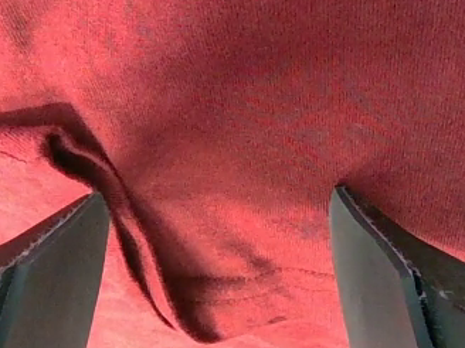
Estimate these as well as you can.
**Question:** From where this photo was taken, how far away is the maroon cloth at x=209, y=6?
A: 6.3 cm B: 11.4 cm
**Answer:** B

